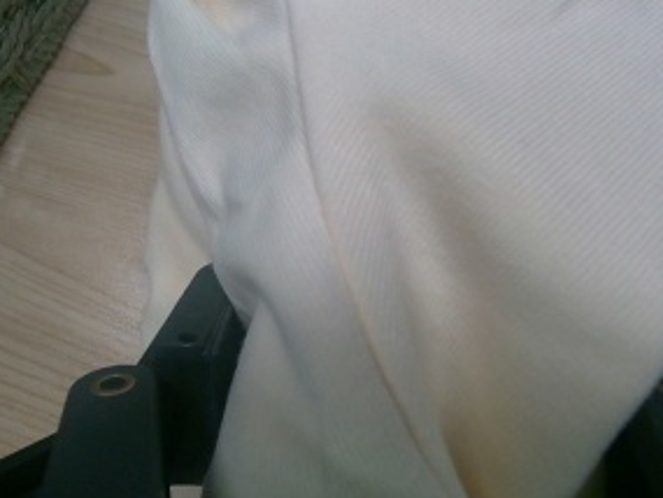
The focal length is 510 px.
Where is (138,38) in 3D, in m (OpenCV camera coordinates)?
(-0.063, -0.068, 0.163)

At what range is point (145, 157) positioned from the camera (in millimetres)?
149

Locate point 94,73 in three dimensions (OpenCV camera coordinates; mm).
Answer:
(-75, -56, 159)

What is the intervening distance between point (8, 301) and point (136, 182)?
0.155 ft

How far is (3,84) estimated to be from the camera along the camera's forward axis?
5.59 inches

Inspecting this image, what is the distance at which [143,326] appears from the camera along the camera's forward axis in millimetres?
131

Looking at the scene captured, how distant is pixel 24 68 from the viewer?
14.8 cm

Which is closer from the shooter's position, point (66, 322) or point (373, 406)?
point (373, 406)

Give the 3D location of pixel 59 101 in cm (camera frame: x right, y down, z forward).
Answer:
(-8.5, -4.6, 15.5)

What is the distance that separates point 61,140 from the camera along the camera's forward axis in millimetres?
151

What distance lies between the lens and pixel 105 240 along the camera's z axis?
0.141 m

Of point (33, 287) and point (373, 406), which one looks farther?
point (33, 287)

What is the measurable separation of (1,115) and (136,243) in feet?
0.181

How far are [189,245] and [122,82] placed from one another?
0.229ft

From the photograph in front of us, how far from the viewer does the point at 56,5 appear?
0.499ft

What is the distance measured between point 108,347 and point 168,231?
0.115 feet

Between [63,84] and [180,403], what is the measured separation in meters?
0.128

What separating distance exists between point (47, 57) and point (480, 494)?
0.168 m

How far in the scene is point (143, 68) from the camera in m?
0.160

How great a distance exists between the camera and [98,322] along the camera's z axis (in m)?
0.133
